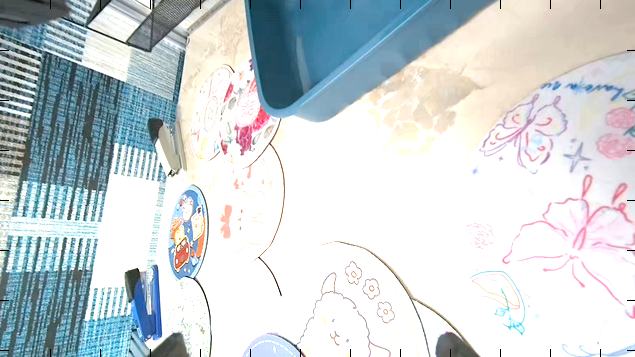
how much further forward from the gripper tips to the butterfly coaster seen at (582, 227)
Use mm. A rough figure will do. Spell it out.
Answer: eighty-four millimetres
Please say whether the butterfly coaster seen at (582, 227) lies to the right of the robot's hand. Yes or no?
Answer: yes
